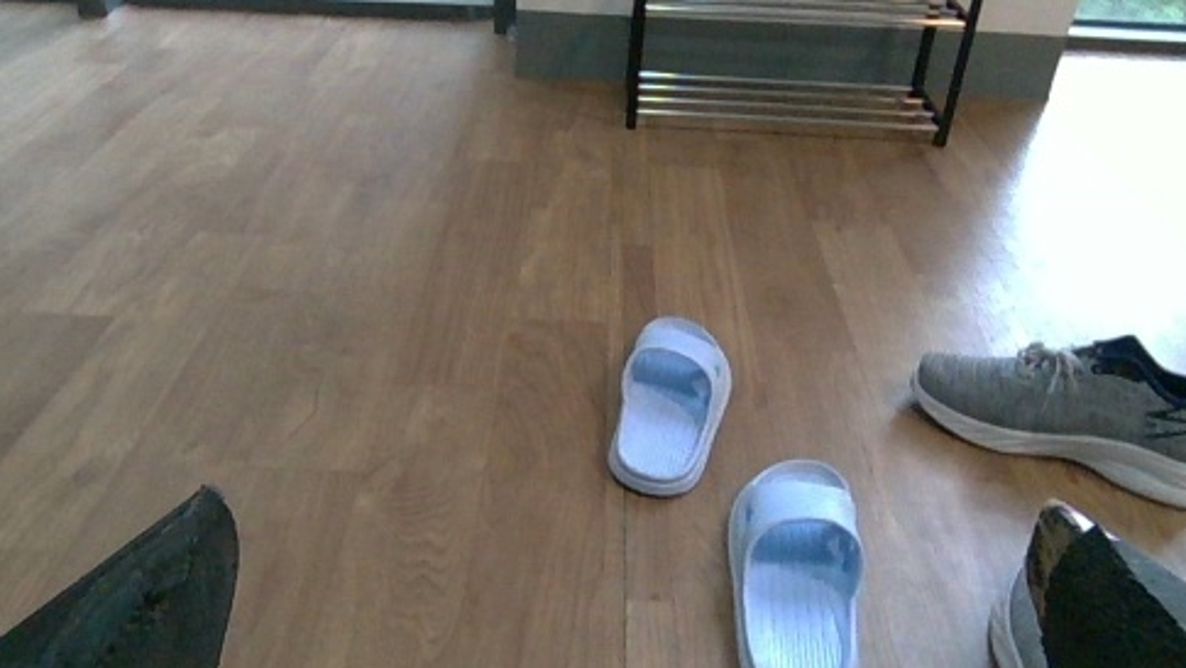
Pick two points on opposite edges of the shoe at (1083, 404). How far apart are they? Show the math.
Real size ≈ 10.8 cm
Opposite edges: (1067, 457), (1104, 341)
Size in pixels = sqrt((1104 - 1067)^2 + (457 - 341)^2) = 122 px
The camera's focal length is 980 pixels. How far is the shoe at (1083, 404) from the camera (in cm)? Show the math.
Depth = focal length * real size / size in pixels = 980 * 10.8 / 122 = 86.8 cm
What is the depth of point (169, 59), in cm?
185.3
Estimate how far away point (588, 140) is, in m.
1.516
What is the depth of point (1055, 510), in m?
0.094
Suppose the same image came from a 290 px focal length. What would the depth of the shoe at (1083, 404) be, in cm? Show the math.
Depth = focal length * real size / size in pixels = 290 * 10.8 / 122 = 25.7 cm
